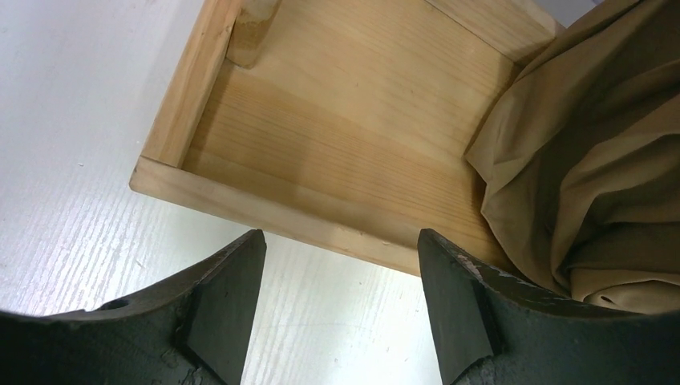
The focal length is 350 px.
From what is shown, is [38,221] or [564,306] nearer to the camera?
[564,306]

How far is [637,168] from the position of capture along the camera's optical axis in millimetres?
236

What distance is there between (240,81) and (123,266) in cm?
13.3

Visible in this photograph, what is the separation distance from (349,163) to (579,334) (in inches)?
8.48

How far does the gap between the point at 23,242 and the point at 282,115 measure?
160mm

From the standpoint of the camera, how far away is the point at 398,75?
0.277 metres

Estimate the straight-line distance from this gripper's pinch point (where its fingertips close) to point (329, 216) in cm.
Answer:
10.0

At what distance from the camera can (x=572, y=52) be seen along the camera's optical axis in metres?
0.273

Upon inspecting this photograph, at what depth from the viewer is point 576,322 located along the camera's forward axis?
4.8 cm

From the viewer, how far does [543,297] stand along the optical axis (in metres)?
0.078

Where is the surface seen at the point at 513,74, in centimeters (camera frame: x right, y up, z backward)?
(16.3, 11.5, -33.4)

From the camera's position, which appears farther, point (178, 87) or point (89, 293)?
point (89, 293)

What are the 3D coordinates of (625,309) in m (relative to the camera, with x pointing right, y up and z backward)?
(0.201, -0.083, -0.246)

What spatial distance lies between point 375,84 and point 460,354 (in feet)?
0.709

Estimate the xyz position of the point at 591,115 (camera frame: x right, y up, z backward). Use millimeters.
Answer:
(196, 62, -273)

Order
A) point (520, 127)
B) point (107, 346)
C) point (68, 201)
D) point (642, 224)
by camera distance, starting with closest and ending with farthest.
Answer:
point (107, 346), point (68, 201), point (642, 224), point (520, 127)

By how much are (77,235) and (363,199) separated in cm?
17.8

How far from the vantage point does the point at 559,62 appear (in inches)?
11.12

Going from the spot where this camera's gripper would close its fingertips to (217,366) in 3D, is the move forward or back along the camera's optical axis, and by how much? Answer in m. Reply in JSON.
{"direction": "back", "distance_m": 0.056}

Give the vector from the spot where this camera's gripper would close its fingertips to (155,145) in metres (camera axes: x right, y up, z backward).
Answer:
(-0.087, 0.041, -0.013)

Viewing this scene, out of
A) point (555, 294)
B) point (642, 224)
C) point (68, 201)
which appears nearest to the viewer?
point (555, 294)

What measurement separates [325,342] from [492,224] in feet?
0.567

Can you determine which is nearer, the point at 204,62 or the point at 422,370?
the point at 204,62

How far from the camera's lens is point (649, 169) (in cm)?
23.2

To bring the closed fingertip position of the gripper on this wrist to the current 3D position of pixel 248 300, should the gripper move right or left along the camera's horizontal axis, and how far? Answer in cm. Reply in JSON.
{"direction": "left", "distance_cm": 3.3}

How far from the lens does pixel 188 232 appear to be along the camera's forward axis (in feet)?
0.700

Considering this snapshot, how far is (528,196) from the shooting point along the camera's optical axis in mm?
295
